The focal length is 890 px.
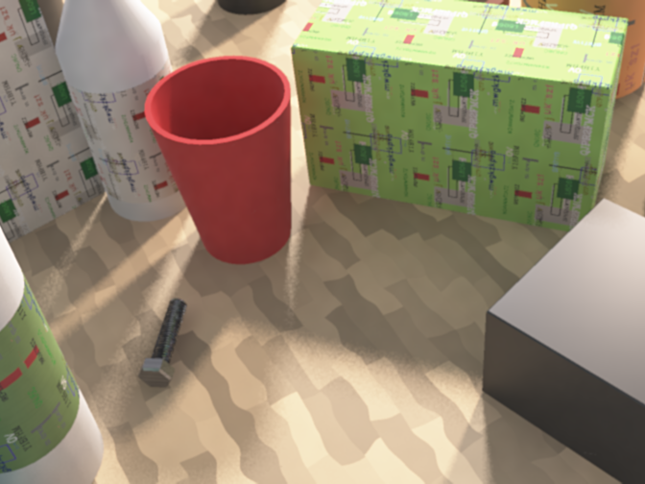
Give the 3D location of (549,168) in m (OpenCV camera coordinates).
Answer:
(0.119, -0.039, 0.471)

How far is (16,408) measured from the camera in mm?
355

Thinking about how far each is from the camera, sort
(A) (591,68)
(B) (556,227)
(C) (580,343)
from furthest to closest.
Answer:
(B) (556,227)
(A) (591,68)
(C) (580,343)

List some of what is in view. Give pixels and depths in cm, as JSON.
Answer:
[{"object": "bolt", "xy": [164, 347], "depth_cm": 45.2}, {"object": "cup", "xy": [235, 169], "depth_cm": 44.4}, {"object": "box", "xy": [460, 105], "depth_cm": 46.3}]

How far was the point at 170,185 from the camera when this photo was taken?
1.722ft

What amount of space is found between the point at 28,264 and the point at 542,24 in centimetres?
31.8

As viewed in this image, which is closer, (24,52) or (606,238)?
(606,238)

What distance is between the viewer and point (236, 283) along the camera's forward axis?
19.46 inches

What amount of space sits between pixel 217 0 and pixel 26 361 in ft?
1.41

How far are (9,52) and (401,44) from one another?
0.21m

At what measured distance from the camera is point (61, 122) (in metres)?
0.51

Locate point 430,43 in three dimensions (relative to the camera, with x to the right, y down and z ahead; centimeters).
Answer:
(5.6, -10.3, 46.5)

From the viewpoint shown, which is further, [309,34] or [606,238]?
[309,34]

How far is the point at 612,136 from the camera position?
0.55 metres

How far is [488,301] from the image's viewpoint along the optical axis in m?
0.47

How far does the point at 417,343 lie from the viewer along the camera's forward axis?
45.3cm

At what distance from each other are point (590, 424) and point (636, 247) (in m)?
0.08

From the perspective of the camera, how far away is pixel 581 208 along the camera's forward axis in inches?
18.97
